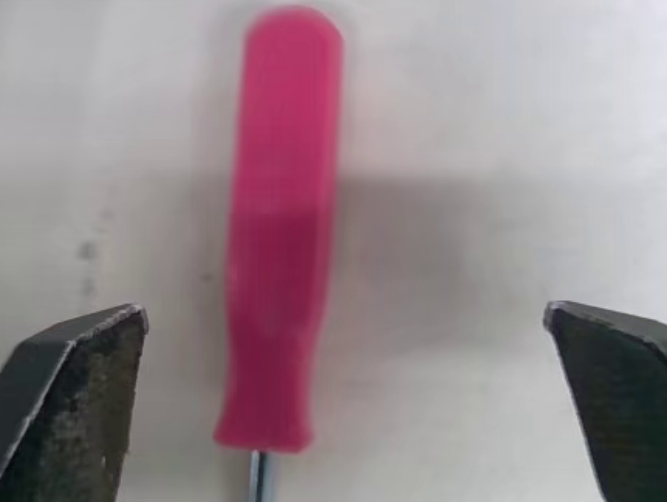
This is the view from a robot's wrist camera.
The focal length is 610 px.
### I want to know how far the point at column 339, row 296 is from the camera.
13.3 centimetres.

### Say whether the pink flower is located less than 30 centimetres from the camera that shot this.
Pink flower not found.

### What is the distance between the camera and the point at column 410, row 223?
13.7 centimetres.

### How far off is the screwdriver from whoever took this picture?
12.4 centimetres.

